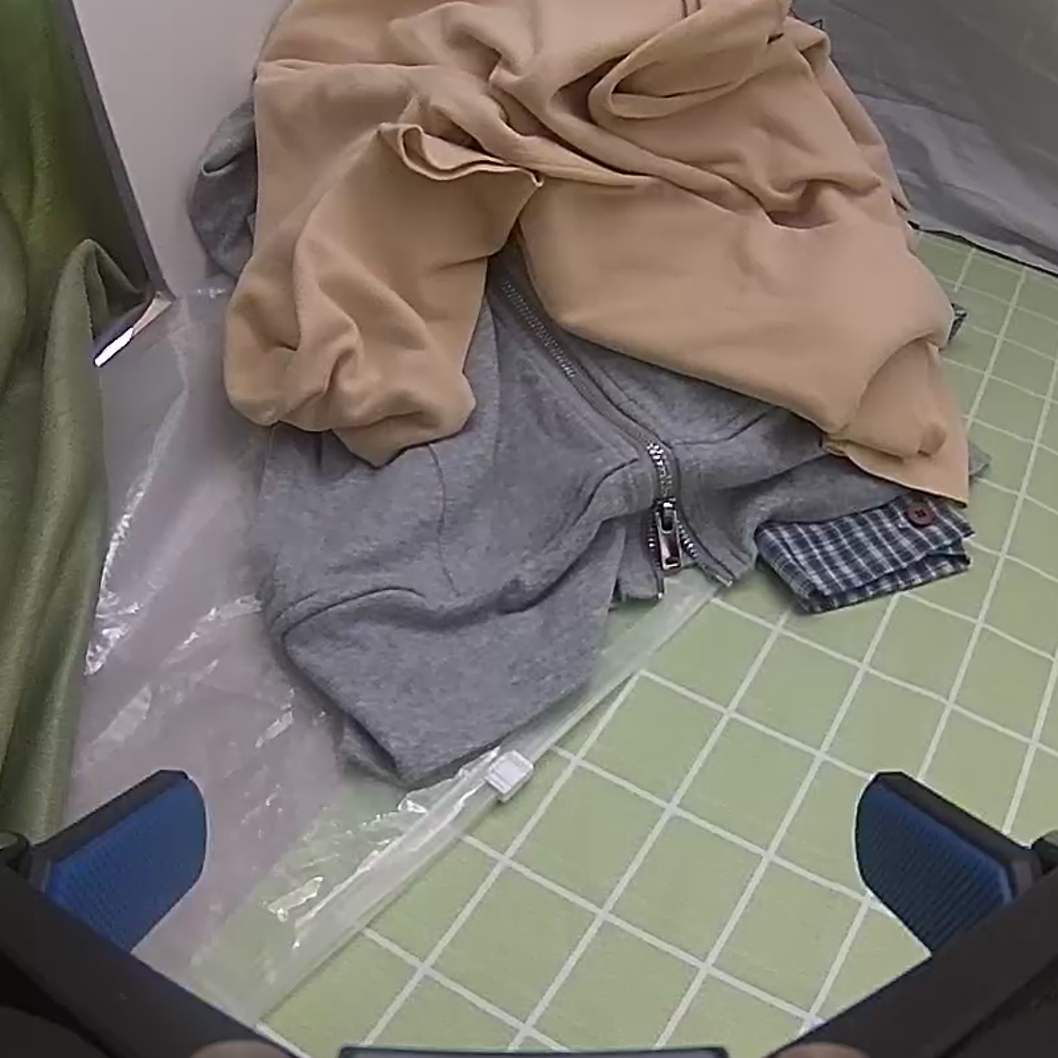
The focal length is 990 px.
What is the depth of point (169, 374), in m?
0.469
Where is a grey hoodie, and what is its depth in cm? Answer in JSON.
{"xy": [439, 590], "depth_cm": 38.2}
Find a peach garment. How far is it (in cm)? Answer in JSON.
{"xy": [697, 184], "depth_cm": 43.5}
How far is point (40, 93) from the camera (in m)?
0.469
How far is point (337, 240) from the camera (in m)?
0.427
